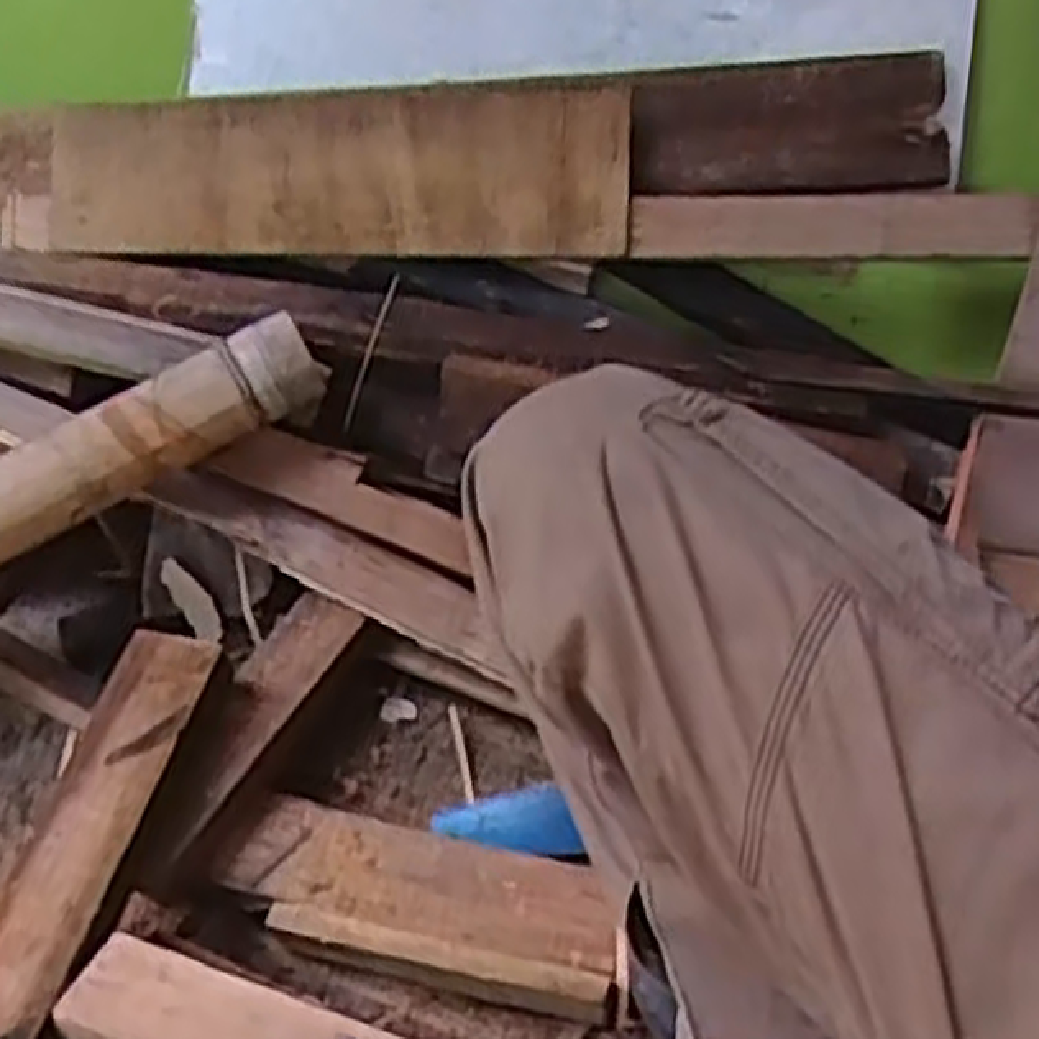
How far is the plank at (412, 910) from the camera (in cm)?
79.1
